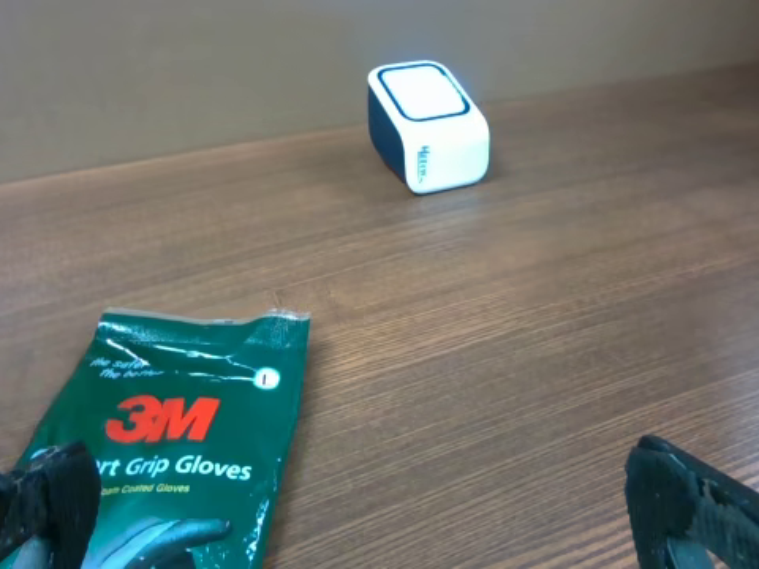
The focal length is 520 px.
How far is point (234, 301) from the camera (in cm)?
36.9
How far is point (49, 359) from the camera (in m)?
0.33
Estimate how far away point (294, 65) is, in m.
0.56
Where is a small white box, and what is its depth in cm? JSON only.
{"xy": [429, 127], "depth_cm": 46.1}
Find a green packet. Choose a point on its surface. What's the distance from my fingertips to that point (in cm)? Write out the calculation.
Where the fingertips would meet: at (361, 467), depth ≈ 9.5 cm
Green packet: at (179, 397), depth ≈ 27.9 cm
Ahead = object depth - fingertip depth = 27.9 - 9.5 = 18.4 cm
Right of the fingertips ≈ -10.1 cm
Down from the fingertips ≈ 2.7 cm
Distance = sqrt(ahead^2 + right^2 + down^2) = sqrt(18.4^2 + (-10.1)^2 + 2.7^2) = 21.2 cm
